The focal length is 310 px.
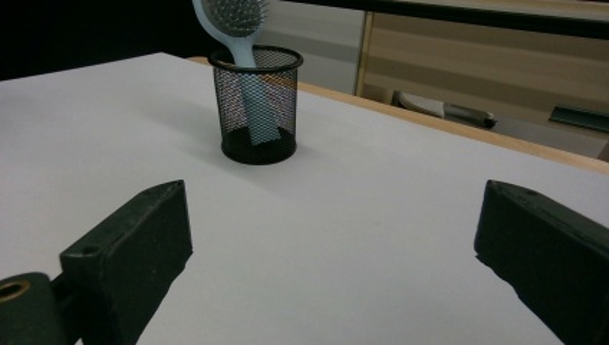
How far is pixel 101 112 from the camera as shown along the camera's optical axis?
1.323 ft

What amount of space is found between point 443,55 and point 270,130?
1.248 m

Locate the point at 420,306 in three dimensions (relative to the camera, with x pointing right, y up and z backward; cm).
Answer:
(7.3, -8.3, -19.4)

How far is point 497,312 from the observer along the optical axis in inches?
7.59

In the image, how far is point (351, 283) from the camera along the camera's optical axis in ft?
0.672

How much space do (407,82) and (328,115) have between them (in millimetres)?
1144

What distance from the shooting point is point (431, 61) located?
1.332 metres

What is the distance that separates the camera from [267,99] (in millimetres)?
285

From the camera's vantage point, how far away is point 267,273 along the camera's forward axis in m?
0.208

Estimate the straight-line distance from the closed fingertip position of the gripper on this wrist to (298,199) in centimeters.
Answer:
16.6

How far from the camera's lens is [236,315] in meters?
0.182

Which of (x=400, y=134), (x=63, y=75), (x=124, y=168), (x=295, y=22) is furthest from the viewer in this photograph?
(x=295, y=22)

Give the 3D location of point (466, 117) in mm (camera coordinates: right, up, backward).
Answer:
(1008, 347, -1919)

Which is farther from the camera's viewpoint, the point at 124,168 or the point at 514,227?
the point at 124,168

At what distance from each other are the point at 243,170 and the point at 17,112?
1.035 ft

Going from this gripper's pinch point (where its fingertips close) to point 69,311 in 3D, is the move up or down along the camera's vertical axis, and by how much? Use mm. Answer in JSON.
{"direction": "down", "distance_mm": 17}

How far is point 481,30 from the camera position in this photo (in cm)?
117.5

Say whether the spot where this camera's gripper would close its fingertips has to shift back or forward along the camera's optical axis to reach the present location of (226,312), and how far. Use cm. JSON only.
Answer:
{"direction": "forward", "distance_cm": 7.1}

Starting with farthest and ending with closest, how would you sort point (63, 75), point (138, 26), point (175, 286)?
point (138, 26), point (63, 75), point (175, 286)

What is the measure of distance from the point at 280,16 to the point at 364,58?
1.597ft

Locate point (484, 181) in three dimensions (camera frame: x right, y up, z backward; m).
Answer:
(0.187, -0.009, -0.319)

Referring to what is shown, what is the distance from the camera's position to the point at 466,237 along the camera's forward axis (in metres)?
0.247

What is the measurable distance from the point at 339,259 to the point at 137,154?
23.8 centimetres

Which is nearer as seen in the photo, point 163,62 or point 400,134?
point 400,134

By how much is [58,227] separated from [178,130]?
0.175 metres

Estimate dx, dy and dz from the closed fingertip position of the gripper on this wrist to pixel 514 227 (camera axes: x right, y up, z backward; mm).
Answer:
(46, -6, 32)

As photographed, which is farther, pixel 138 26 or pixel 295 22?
pixel 295 22
